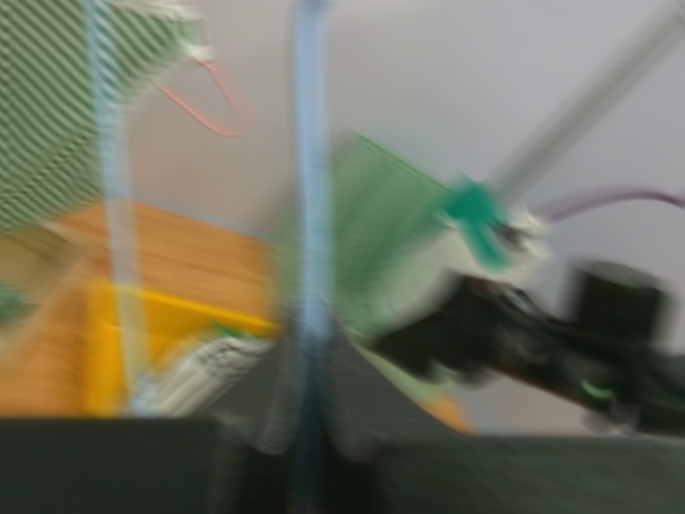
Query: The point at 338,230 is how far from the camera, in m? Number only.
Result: 0.977
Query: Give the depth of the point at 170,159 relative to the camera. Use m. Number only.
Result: 0.888
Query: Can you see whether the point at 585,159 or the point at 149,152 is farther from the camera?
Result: point at 585,159
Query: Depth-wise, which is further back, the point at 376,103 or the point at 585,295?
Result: point at 376,103
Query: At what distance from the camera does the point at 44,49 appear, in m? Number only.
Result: 0.450
